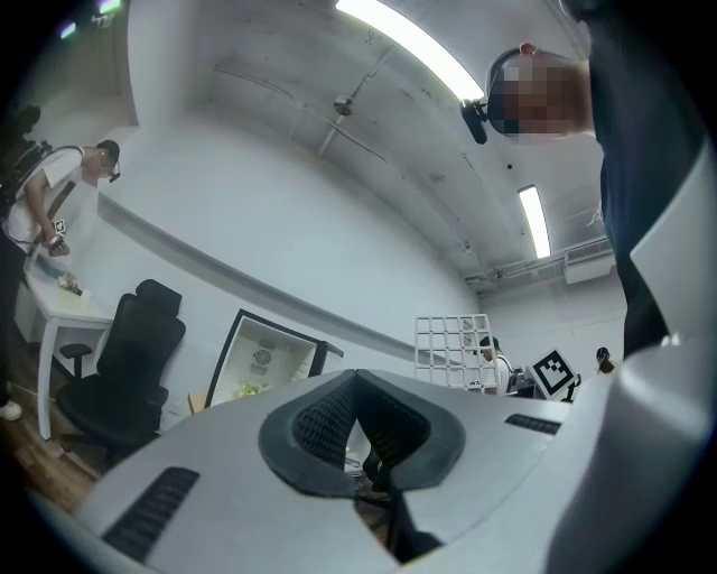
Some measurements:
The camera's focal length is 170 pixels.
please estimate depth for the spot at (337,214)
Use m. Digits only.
1.55
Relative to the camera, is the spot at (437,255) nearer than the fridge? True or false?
False
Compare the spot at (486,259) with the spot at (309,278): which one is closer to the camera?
spot at (309,278)
